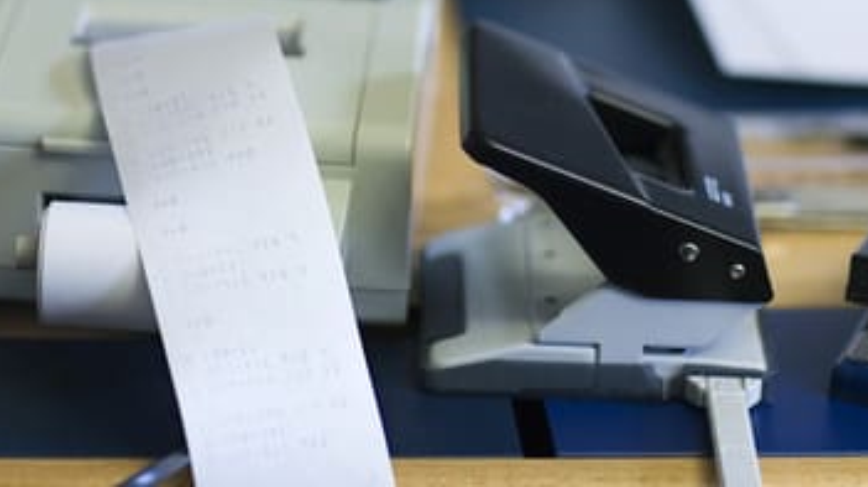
<question>What's the depth of point (58, 169) in this frame in inches?</question>
<answer>Point (58, 169) sits about 37 inches away.</answer>
<question>how far away is the white paper roll at (92, 268) from the camera in this shot
Report lengths in inches.</question>
<answer>Its depth is about 36 inches.</answer>
<question>How far from the camera would you say point (253, 231) is in inches?</question>
<answer>35 inches from the camera.</answer>
<question>Work out how far point (592, 174) is from the camera's viewpoint. Report lengths in inches.</question>
<answer>It's roughly 36 inches from the lens.</answer>
<question>Depth of point (50, 166) from the viewer in inches?</question>
<answer>Depth: 37 inches.</answer>
<question>Can you measure point (50, 166) to the white paper roll at (92, 268) in inches?</question>
<answer>That's roughly 2 inches.</answer>
